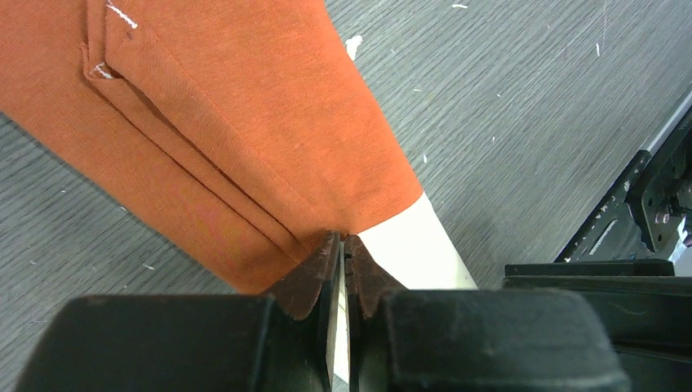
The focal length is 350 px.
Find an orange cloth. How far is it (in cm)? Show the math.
Position in the image: (200, 101)
Edge pixels: (46, 146), (397, 146)
Span in the image = 397 − 46 = 351 px
True span ≈ 12.1 cm
Distance = focal length × true span / span in the image = 350 × 12.1 / 351 = 12.1 cm
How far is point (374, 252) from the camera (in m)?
0.15
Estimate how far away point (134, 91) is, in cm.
10.5
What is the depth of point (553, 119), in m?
0.22
